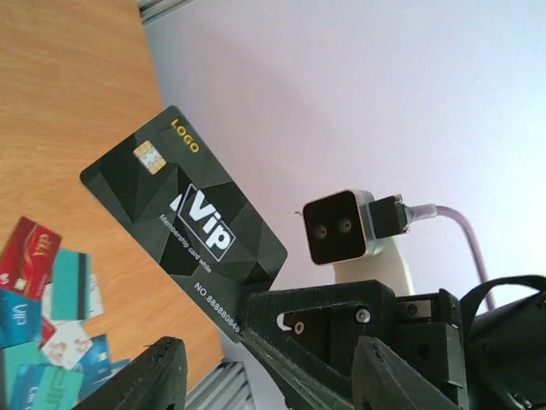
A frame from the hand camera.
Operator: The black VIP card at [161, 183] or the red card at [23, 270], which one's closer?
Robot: black VIP card
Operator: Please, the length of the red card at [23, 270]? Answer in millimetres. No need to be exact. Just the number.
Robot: 80
